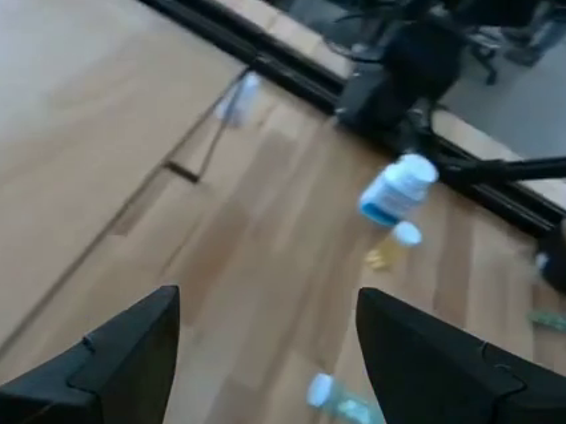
Input: Sideways adjustment for the white cap located at 321,383?
Output: right: 2.4 inches
Input: Looking at the image, how far left or right of the fingertips is the white bottle located at 396,192?
Output: right: 6.5 inches
Input: How far forward until the jaws are level with the white cap located at 321,383?
Output: 8.0 inches
